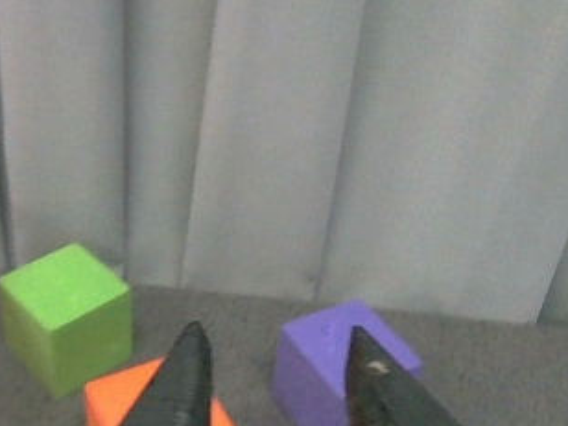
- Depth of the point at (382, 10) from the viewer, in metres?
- It's 0.446 metres away.
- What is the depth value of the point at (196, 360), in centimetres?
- Somewhere near 8.8 centimetres.
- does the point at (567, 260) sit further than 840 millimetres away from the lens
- no
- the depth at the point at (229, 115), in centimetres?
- The point at (229, 115) sits about 45.4 centimetres away.
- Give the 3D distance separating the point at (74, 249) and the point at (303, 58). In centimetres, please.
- Best guess: 18.9 centimetres.
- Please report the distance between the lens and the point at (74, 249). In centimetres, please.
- It's roughly 46.8 centimetres from the lens.
